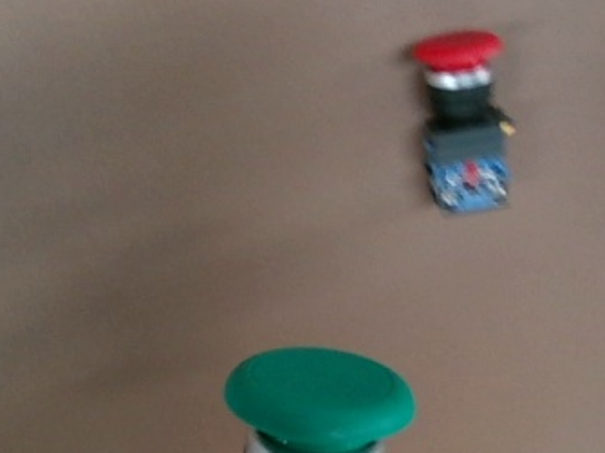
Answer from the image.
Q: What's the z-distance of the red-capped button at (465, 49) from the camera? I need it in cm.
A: 29.2 centimeters
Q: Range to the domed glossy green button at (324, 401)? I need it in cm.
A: 13.2 centimeters
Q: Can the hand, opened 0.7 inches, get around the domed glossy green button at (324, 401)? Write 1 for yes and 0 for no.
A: 0
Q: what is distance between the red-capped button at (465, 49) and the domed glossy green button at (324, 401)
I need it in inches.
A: 8.1 inches
